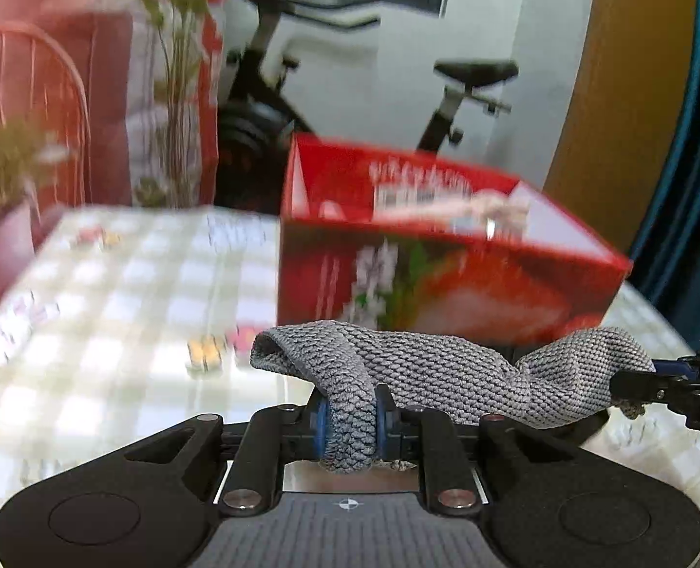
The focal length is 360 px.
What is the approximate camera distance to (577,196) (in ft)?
2.355

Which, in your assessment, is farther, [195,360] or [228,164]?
[228,164]

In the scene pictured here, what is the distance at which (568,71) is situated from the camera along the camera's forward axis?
0.697 meters

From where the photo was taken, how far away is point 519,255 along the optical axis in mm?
240

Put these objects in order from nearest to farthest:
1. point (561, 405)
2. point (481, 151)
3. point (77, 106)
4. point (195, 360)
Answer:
point (561, 405), point (195, 360), point (77, 106), point (481, 151)

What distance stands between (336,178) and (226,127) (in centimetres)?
74.7

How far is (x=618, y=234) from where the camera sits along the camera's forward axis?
0.746 m

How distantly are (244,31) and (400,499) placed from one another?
51.72 inches

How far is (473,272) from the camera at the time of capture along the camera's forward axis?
24.4 cm

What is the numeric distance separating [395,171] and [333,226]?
9.44 inches

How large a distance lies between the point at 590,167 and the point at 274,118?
2.807ft

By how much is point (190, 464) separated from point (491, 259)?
0.226 meters

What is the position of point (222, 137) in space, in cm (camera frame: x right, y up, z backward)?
(-38.5, 44.8, -99.9)

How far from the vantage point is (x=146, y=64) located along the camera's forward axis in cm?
51.5

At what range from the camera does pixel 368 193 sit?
43.4 centimetres

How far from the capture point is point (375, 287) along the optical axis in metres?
0.243

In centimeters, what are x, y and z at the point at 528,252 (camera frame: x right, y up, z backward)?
(12.9, 2.4, -24.0)

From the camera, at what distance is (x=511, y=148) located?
1.044 metres

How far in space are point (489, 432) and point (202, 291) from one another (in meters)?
0.313

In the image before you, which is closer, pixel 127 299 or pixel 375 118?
pixel 127 299

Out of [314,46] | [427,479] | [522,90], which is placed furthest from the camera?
[314,46]

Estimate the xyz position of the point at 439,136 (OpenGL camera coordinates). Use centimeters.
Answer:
(25.9, 43.5, -98.2)

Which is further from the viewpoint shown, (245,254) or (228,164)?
(228,164)
